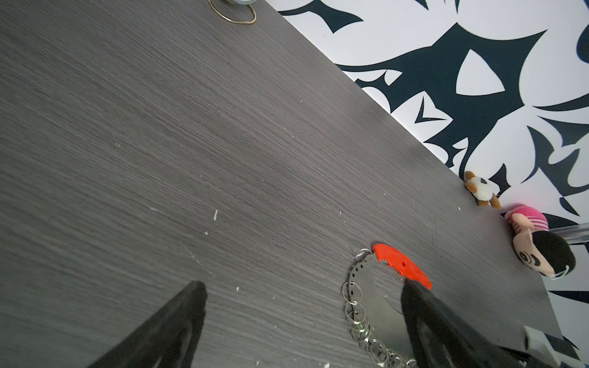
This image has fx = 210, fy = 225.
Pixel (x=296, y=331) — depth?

About 0.200 meters from the camera.

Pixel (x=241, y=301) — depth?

About 0.186 meters from the camera.

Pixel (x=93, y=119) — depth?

About 0.180 meters from the camera.

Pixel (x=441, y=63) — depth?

About 0.417 meters from the camera.

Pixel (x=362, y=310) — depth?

About 0.246 meters from the camera.

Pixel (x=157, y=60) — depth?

About 0.232 meters from the camera.

